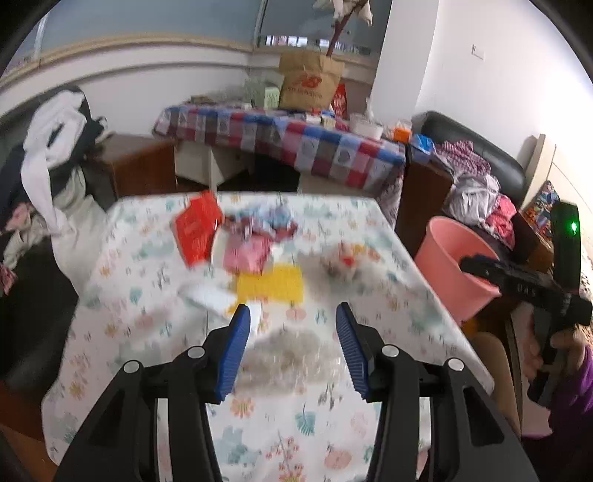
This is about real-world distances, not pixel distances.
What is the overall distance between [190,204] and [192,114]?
98.5cm

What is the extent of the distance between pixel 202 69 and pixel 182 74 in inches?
6.66

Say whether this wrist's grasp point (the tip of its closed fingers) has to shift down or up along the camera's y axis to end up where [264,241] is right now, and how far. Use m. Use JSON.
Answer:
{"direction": "up", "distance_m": 0.046}

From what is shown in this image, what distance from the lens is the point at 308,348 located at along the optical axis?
0.22 metres

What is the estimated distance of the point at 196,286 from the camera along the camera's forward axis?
23.8 cm

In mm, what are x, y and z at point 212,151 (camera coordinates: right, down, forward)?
(-432, -527, 1072)

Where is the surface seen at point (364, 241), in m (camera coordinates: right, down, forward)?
(0.120, -0.018, 0.382)

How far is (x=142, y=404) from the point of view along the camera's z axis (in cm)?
4.9

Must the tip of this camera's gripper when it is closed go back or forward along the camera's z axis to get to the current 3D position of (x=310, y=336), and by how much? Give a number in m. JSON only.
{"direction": "forward", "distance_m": 0.104}

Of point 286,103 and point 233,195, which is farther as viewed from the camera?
point 286,103

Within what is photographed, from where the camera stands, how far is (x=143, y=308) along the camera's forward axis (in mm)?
214

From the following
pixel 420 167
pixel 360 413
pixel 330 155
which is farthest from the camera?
pixel 330 155

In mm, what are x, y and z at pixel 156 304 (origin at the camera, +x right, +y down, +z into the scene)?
(-158, 60, 223)

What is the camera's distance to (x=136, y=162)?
383 mm

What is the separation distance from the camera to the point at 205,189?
4.257 ft

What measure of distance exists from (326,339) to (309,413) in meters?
0.09

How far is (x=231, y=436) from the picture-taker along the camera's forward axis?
14.1cm

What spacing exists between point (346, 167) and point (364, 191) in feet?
0.41

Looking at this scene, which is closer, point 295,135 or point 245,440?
point 245,440

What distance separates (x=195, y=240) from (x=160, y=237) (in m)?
0.08

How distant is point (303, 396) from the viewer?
0.599 feet

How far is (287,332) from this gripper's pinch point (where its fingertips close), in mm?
117

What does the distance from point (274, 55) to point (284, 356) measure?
6.165 feet

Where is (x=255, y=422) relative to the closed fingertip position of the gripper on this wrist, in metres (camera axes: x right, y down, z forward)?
(-0.034, 0.113, 0.026)

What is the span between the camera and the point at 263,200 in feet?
1.32

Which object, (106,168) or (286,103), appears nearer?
(106,168)

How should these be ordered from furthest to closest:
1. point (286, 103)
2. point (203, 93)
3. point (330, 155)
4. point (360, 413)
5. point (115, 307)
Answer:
point (203, 93), point (286, 103), point (330, 155), point (115, 307), point (360, 413)
